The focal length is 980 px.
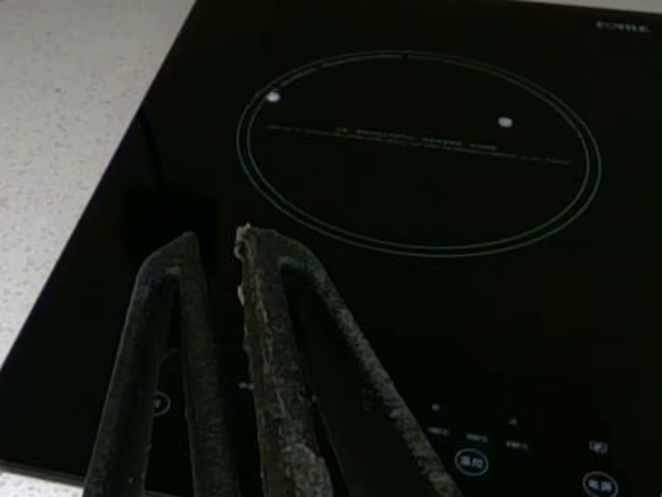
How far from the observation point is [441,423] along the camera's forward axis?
1.310ft

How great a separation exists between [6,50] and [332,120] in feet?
0.722

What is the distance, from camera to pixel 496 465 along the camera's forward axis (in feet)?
1.268

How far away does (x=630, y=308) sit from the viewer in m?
0.461

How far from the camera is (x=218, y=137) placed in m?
0.539

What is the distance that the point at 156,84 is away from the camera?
579 mm

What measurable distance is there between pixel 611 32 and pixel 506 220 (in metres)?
0.210

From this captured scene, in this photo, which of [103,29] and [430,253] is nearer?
[430,253]

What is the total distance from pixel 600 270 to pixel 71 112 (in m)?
0.298

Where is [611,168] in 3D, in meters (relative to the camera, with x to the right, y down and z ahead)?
(0.140, -0.040, 0.539)

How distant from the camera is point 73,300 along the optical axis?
1.425 feet

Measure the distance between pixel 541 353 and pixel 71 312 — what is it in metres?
0.204

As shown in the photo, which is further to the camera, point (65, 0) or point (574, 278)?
point (65, 0)

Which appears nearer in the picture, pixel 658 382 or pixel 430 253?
pixel 658 382

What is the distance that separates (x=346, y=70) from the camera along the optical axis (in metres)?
0.599

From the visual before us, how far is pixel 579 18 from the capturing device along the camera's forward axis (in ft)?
2.163

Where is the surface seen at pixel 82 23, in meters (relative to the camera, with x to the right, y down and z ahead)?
(-0.168, -0.150, 0.639)

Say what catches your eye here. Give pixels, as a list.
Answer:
- glossy black glass cooktop (440, 271)
